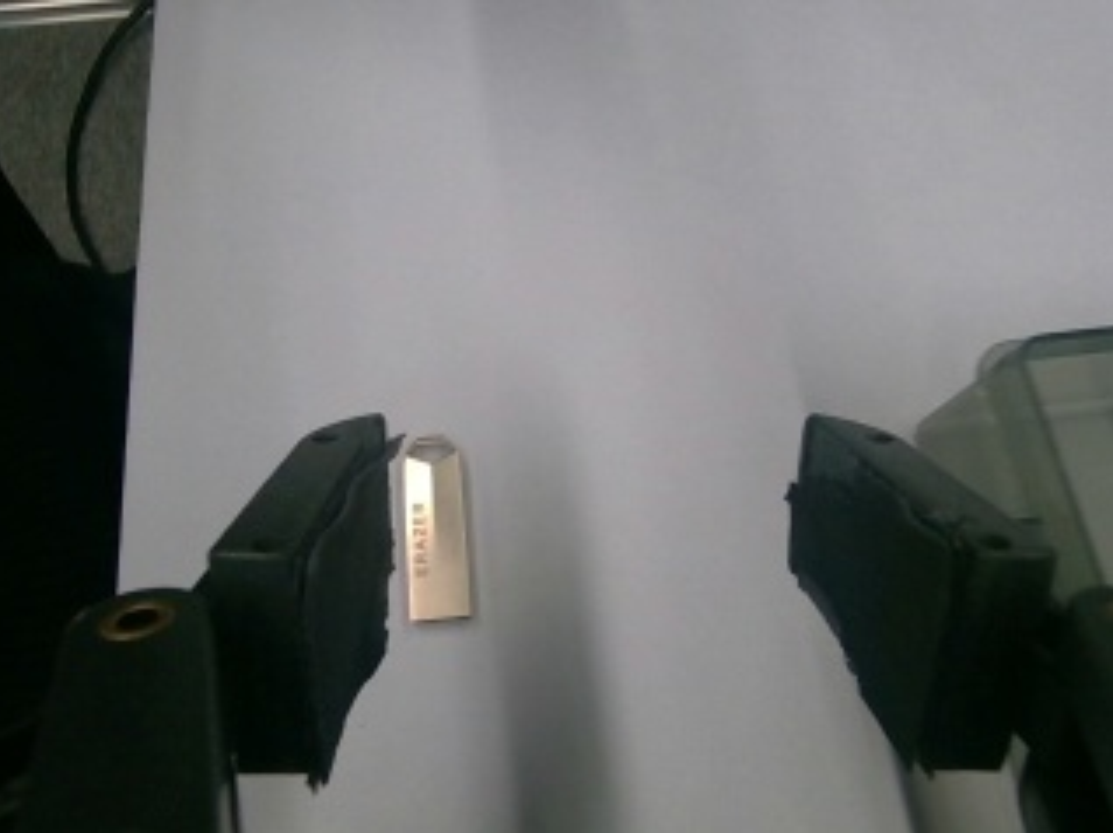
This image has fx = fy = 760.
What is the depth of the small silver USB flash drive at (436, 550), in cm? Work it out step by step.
Physical size ~ 3.8 cm
Edges: (432, 438), (440, 620)
Apparent size = sqrt((440 - 432)**2 + (620 - 438)**2) = 182 px
Depth = focal length * physical size / apparent size = 760 * 3.8 / 182 = 15.9 cm
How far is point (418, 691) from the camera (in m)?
0.148
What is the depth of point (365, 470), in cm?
8.6
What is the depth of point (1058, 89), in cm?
19.7
